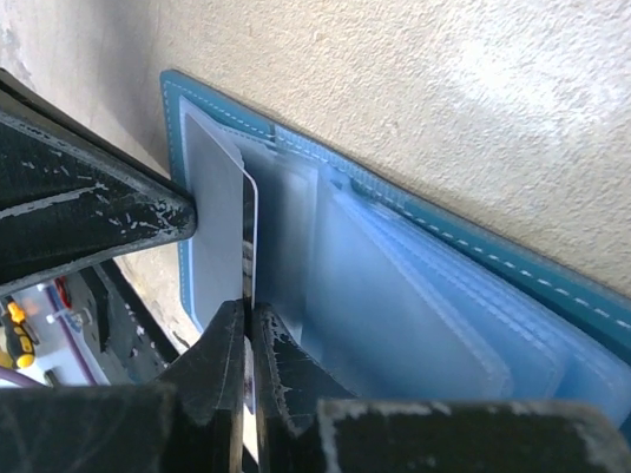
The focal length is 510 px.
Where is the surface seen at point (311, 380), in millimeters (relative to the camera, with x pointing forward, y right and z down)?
(87, -1, 24)

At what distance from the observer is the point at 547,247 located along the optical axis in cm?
9.1

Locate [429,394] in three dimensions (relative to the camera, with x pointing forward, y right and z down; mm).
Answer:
(119, 25, 36)

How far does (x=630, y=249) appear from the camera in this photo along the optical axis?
8.2 centimetres

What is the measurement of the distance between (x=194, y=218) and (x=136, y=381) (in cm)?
20.1

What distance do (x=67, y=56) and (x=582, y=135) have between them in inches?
8.86

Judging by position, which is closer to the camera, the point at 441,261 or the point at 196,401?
the point at 196,401

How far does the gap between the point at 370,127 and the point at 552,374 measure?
0.06 meters

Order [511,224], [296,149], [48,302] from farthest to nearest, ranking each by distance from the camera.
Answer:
[48,302] > [296,149] > [511,224]

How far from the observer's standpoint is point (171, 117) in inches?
6.61

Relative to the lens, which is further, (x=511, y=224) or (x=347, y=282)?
(x=347, y=282)

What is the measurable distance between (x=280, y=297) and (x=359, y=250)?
4.0 centimetres

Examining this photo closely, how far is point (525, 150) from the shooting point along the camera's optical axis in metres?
0.09

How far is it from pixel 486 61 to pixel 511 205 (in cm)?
2.5

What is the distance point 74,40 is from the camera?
21.4 cm

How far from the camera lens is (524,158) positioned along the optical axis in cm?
8.8

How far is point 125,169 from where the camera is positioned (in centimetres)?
15.2

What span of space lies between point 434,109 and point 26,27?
25.7 cm

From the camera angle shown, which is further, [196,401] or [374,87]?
[374,87]

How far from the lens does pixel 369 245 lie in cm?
11.8

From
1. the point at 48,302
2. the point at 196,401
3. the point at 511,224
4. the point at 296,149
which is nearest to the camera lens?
the point at 196,401

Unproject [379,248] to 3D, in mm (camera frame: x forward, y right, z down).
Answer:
(116, 14, 3)

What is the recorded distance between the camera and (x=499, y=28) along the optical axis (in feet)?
0.27
